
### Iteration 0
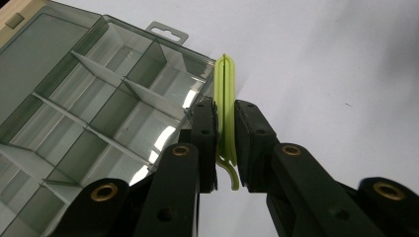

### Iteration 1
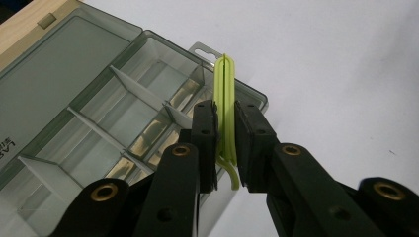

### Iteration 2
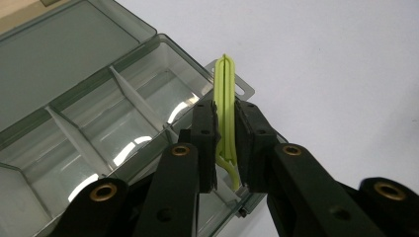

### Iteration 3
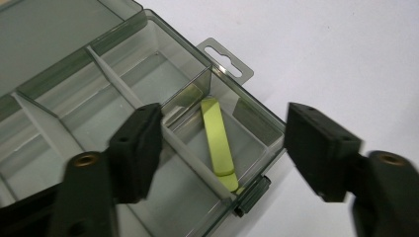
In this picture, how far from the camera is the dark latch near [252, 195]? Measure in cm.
11.3
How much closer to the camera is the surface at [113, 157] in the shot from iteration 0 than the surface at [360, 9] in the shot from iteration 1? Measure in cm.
5.6
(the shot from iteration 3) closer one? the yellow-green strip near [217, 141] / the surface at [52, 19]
yellow-green strip near [217, 141]
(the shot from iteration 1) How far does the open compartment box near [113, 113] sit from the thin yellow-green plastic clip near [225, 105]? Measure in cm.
15.5
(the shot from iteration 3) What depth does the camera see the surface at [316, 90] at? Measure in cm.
17.6
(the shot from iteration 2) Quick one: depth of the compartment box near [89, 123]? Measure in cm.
17.5
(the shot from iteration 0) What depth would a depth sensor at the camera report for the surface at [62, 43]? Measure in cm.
24.8
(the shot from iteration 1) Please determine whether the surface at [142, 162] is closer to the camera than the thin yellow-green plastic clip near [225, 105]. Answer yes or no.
no
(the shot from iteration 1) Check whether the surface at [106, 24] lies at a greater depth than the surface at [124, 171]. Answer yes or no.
yes
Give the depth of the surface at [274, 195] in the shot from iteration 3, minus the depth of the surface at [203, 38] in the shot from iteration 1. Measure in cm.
-9.8
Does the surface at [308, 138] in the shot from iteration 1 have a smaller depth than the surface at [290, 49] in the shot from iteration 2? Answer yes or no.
yes
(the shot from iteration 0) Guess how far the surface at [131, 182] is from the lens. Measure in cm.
18.6
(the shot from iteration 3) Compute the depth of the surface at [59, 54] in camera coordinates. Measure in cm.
17.7
